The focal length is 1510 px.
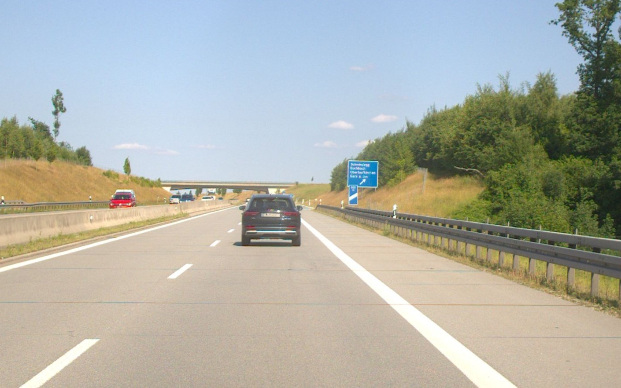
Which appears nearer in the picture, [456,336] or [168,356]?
[168,356]

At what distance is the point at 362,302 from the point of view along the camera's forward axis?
2145 centimetres

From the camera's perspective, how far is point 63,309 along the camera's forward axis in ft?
63.9

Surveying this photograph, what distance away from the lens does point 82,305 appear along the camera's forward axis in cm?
2049

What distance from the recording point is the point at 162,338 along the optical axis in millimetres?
16005

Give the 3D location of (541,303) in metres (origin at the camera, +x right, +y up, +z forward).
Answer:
(3.30, -1.56, 21.64)

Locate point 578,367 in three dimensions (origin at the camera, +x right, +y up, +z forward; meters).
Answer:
(2.44, -1.57, 13.73)

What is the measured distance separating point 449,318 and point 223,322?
2959 mm

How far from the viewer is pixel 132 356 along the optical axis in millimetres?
13888

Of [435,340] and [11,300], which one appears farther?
[11,300]

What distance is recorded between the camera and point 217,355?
1435 centimetres

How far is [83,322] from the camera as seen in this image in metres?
18.0

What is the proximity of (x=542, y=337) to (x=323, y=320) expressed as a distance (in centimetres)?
302

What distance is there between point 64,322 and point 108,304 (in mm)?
2765

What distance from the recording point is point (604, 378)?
12762 mm

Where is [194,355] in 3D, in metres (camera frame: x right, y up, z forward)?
(-1.10, -1.52, 14.30)

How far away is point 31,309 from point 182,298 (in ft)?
10.2

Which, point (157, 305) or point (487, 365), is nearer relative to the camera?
point (487, 365)

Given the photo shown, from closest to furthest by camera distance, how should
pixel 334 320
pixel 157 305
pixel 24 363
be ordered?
1. pixel 24 363
2. pixel 334 320
3. pixel 157 305

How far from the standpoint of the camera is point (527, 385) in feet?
40.6

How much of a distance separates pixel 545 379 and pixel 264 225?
102 ft

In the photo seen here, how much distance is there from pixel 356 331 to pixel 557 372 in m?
4.17

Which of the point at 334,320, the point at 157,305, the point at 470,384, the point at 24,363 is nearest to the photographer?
the point at 470,384
